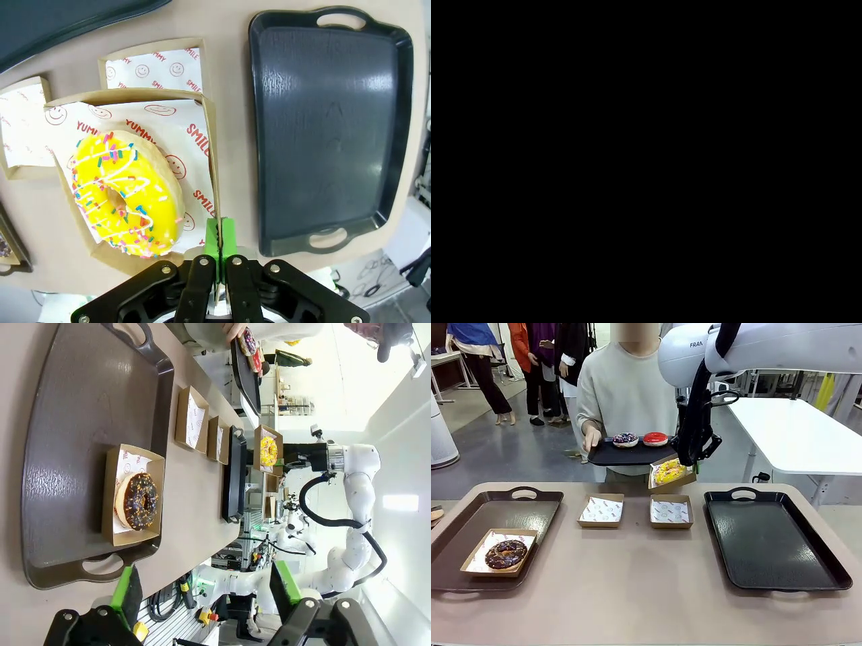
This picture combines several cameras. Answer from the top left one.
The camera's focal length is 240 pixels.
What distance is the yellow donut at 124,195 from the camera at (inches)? Maybe 5.4 inches.
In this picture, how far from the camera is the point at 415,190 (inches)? 59.0 inches, roughly.
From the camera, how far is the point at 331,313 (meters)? Estimated at 0.067 meters.
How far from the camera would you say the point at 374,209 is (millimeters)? About 429 millimeters.
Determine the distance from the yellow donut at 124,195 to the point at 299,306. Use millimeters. Approximately 110 millimeters.
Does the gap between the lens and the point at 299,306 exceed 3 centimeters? yes
